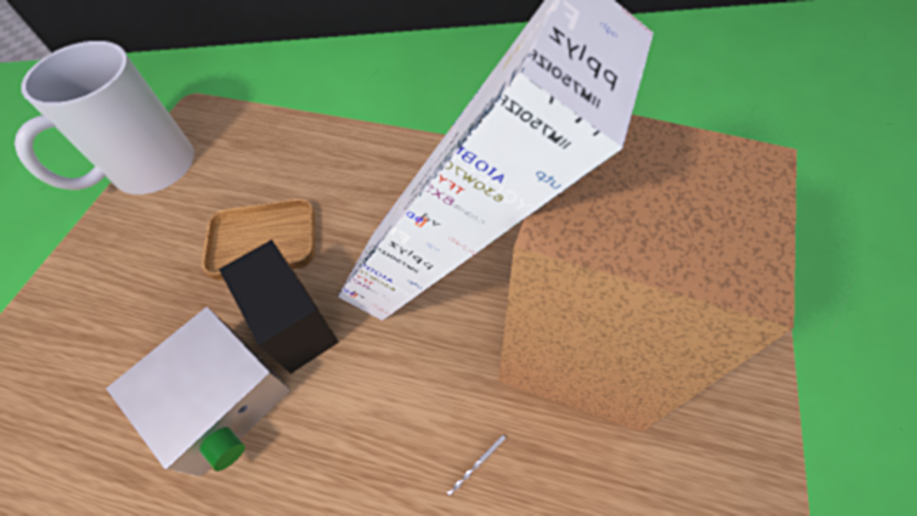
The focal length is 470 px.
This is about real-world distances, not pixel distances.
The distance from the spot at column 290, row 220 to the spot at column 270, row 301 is 12.2 centimetres.
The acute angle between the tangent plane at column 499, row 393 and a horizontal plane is 0°.
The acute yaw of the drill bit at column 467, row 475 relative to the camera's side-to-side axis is 43°.
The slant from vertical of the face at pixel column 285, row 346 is 0°.
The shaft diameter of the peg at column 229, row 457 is 2.0 centimetres.
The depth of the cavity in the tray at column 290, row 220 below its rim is 0.8 centimetres.
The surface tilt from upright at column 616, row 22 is 61°.
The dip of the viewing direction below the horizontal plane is 59°.
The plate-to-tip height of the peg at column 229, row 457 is 1.5 centimetres.
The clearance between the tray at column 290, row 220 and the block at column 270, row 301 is 0.9 centimetres.
